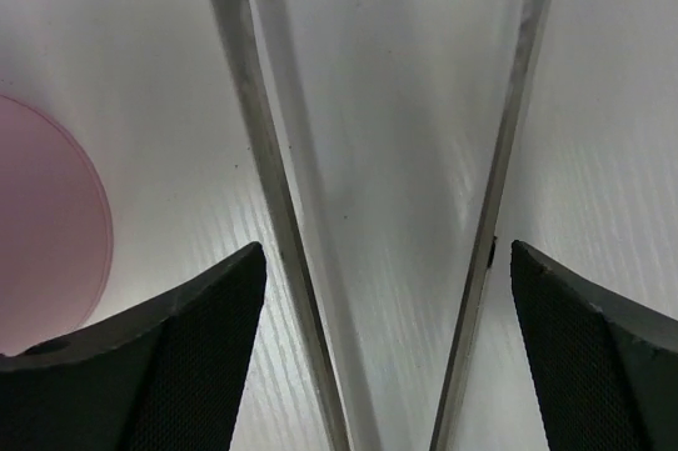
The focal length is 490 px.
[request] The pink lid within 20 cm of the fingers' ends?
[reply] Yes
